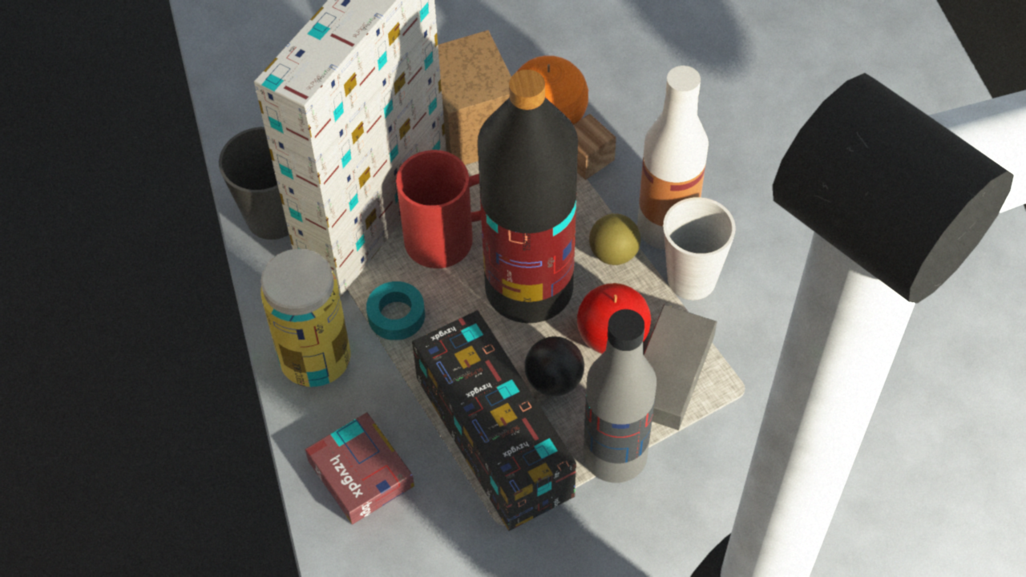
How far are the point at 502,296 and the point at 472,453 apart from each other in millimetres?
173

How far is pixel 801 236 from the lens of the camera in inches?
64.49

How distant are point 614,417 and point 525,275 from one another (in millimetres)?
192

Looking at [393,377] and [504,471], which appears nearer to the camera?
[504,471]

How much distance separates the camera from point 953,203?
753mm

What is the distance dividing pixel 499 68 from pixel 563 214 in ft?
0.820

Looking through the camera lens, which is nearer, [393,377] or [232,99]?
[393,377]

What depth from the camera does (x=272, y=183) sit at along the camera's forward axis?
1.657 metres

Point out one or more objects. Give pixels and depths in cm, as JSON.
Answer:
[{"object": "ball", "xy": [615, 239], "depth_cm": 157.9}, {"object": "block", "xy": [677, 361], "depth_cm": 152.5}]

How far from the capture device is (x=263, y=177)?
1.648m

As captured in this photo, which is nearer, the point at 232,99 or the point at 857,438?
the point at 857,438

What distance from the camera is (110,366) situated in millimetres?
2276

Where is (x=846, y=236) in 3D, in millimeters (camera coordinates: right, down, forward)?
(162, -25, 786)

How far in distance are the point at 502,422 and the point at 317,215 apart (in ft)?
0.846

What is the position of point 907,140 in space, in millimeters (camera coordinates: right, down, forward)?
(188, -70, 771)

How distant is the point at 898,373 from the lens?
5.087ft

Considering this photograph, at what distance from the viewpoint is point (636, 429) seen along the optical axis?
140.7cm

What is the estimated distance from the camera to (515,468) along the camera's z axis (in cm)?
141.9
